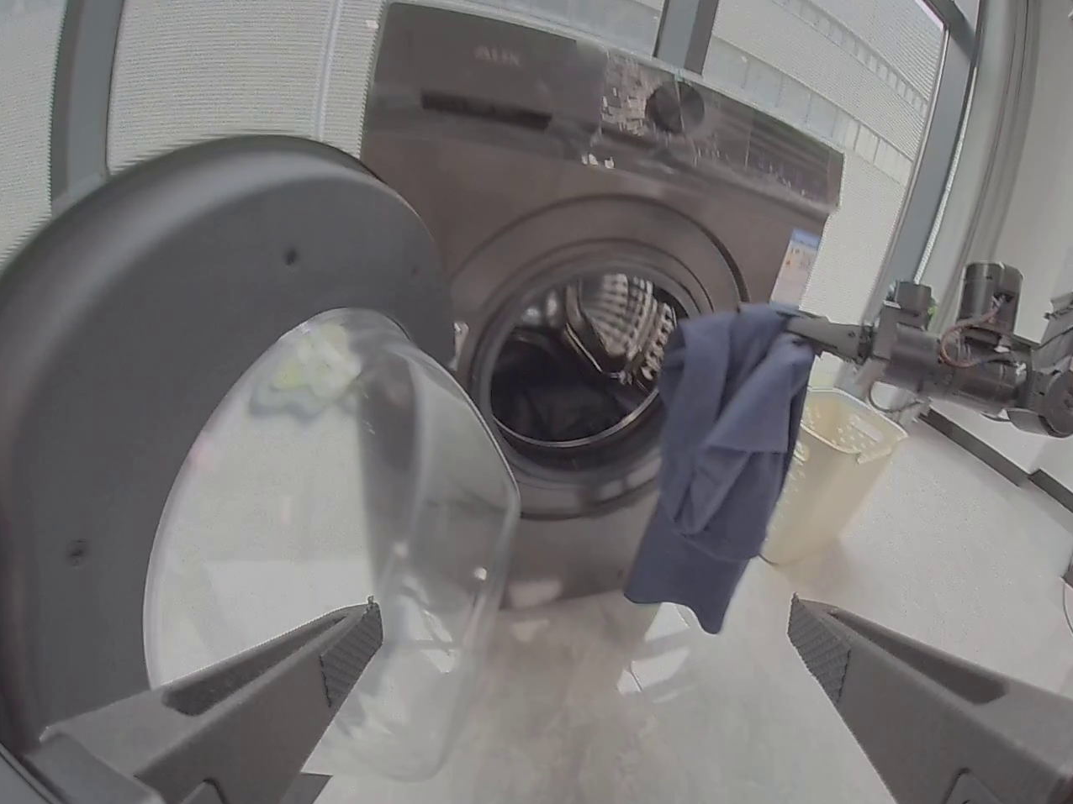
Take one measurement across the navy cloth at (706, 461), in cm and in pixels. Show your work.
Physical span ≈ 12.8 cm
Edge pixels: (660, 451), (784, 478)
Span in the image = √((784 − 660)² + (478 − 451)²) = 127 px
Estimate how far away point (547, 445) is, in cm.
65.6
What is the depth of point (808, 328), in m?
0.366
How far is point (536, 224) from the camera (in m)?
0.427
